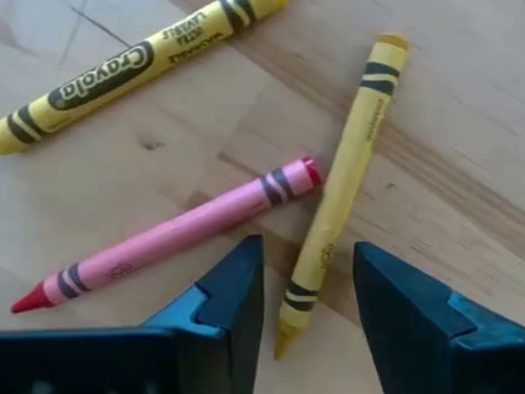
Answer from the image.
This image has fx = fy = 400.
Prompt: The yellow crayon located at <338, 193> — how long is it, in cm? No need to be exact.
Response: about 9 centimetres

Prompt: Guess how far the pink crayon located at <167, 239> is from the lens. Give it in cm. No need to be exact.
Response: about 10 centimetres

